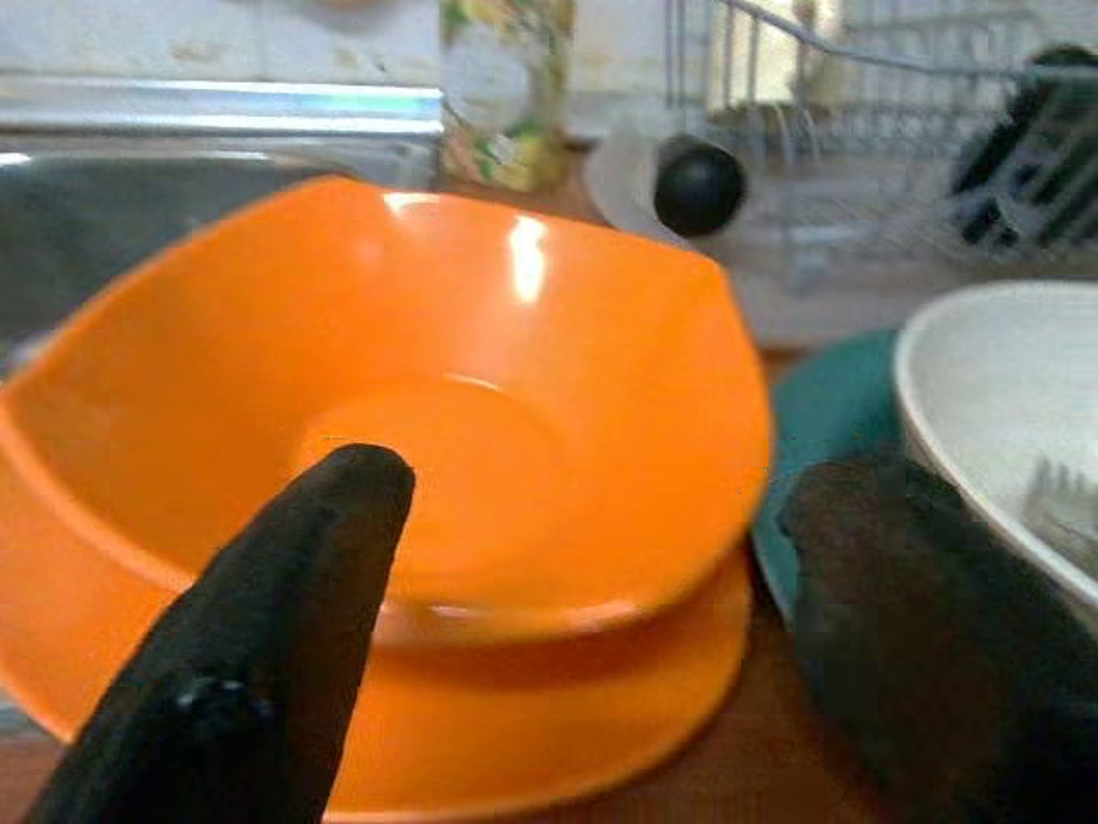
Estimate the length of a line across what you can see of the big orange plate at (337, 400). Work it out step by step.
Real span: about 18.0 cm
Edges: (55, 339), (759, 493)
Apparent span = sqrt((759 - 55)^2 + (493 - 339)^2) = 721 px
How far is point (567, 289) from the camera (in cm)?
25.5
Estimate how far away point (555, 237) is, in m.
0.259
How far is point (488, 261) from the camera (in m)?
0.263
